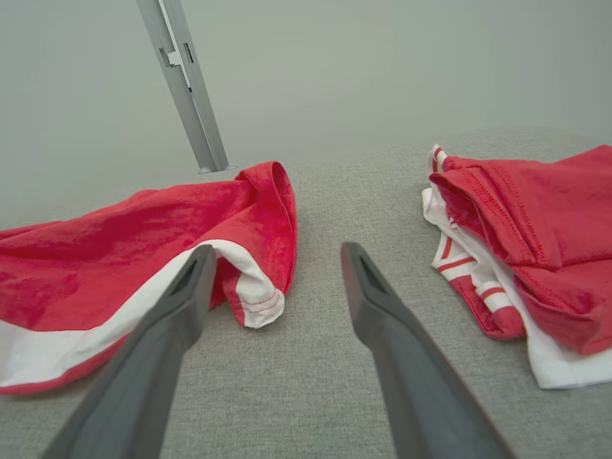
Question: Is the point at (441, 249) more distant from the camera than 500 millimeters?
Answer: No

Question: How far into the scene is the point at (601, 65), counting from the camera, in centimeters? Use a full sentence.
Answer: The z-distance from the camera to the point at (601, 65) is 66.3 centimeters.

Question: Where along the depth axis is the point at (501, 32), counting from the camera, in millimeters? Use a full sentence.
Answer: The camera is separated from the point at (501, 32) by 616 millimeters.

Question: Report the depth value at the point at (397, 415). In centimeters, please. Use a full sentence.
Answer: The camera sees the point at (397, 415) at a depth of 6.7 centimeters.

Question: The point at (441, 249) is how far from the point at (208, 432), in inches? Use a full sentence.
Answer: The 3D distance between the point at (208, 432) and the point at (441, 249) comes to 7.4 inches.

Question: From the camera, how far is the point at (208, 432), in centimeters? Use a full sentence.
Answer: The point at (208, 432) sits 15.9 centimeters from the camera.

